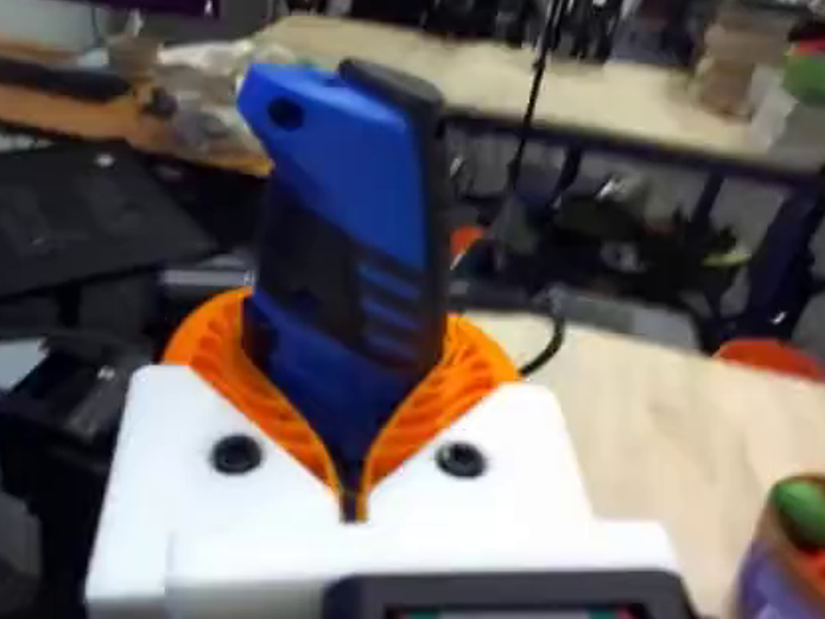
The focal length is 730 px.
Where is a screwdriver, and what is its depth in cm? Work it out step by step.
Position in the image: (344, 302)
Opposite edges: (253, 291), (446, 286)
Size in the image = sqrt((446 - 253)^2 + (291 - 286)^2) = 193 px
Actual size: about 4.3 cm
Distance = focal length * actual size / size in the image = 730 * 4.3 / 193 = 16.3 cm
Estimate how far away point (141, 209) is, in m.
0.904
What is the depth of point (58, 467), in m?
0.346
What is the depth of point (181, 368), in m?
0.156
